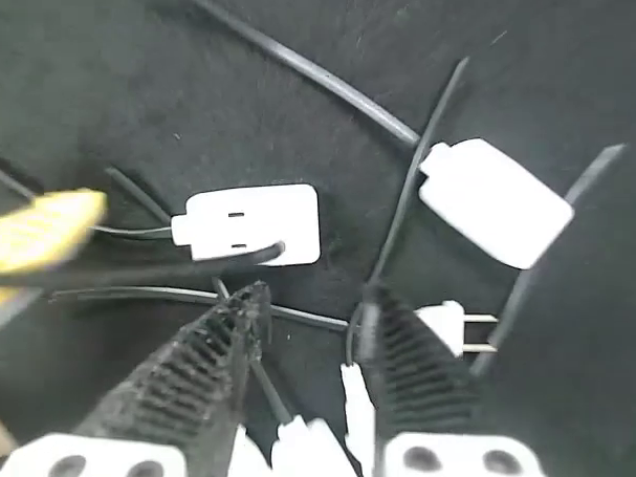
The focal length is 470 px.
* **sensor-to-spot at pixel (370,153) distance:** 200 mm
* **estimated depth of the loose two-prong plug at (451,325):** 201 mm
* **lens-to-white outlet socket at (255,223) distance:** 181 mm
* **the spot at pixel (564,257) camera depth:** 210 mm
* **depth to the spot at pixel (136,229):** 201 mm
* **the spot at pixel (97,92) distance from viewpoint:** 193 mm
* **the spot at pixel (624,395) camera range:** 221 mm
